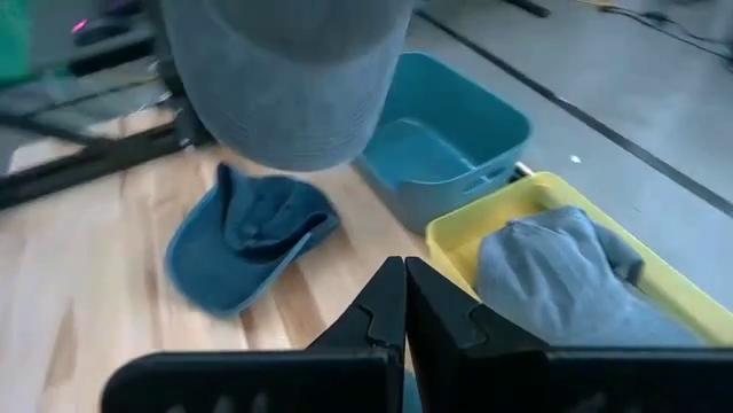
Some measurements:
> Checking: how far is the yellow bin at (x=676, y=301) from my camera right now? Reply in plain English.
The depth is 35.8 cm.
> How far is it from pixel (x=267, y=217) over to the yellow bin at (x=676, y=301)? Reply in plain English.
Roughly 47.5 cm.
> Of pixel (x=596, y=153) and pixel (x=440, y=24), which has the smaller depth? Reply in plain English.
Pixel (x=596, y=153), it seems.
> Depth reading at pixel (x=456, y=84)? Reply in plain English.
Looks like 54.2 cm.
